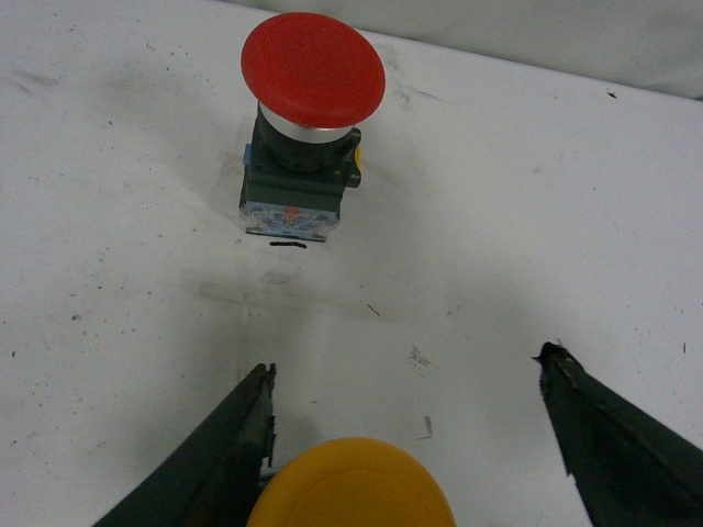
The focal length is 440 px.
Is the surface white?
Yes, it's white with marks.
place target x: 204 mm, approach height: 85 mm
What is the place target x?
204 mm
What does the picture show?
A red mushroom-style push button lies on a scuffed white surface, with dark gripper fingers and a round yellow object at the bottom edge.
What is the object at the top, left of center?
A red push button
Is the red button at pixel [312, 69] left or right of the robot hand?
Left.
What distance is the red button at pixel [312, 69] from the camera at?
About 11.3 cm.
